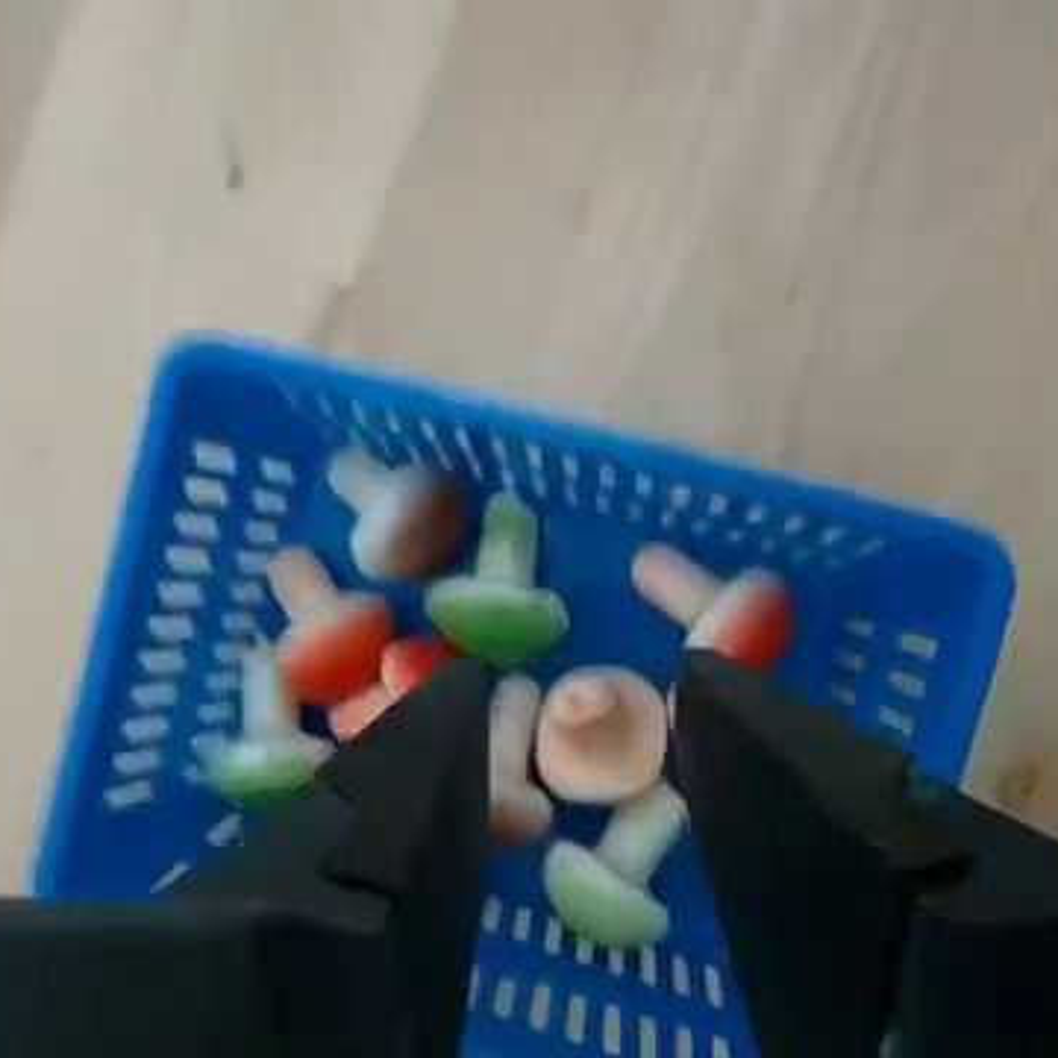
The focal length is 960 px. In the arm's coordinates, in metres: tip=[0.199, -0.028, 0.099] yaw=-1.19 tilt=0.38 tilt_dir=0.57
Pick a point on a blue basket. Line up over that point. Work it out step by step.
Blue basket: at (900, 577)
Going straight down, the gripper lands at: (570, 640)
Offset right in the picture ≈ 0.061 m
Offset up in the picture ≈ 0.013 m
Picture right, in the arm's axes = (cos(yaw), sin(yaw)) = (cos(-1.19), sin(-1.19)) = (0.372, -0.928)
Picture up, in the arm's axes = (-sin(yaw), cos(yaw)) = (0.928, 0.372)
Move = offset right × picture right + offset up × picture up = 0.061 × (0.372, -0.928) + 0.013 × (0.928, 0.372) = (0.035, -0.052) m
Target = tip + move = (0.199, -0.028) + (0.035, -0.052) = (0.234, -0.080) m
Distance to move = √(0.035² + (-0.052)²) = 0.063 m
Lined up to begin with (within 0.02 m)? 0.063 ≥ 0.02, so no
